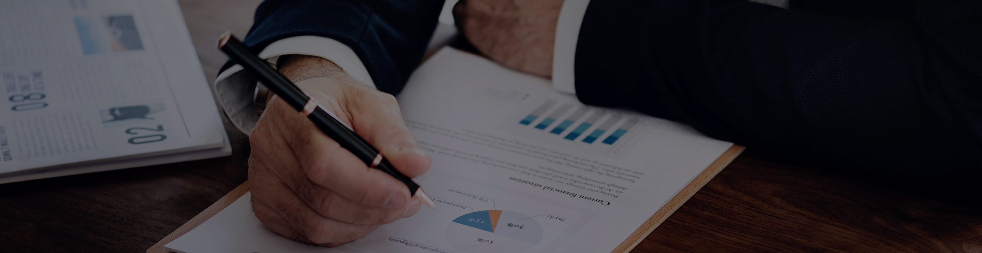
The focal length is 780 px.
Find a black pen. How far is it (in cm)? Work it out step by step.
Position in the image: (314, 111)
Opposite edges: (220, 38), (432, 205)
Span in the image = sqrt((432 - 220)^2 + (205 - 38)^2) = 270 px
Real span ≈ 11.9 cm
Distance from the camera = focal length * real span / span in the image = 780 * 11.9 / 270 = 34.4 cm
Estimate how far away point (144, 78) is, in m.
0.501
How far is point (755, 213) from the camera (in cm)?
41.4
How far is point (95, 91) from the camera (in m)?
0.494
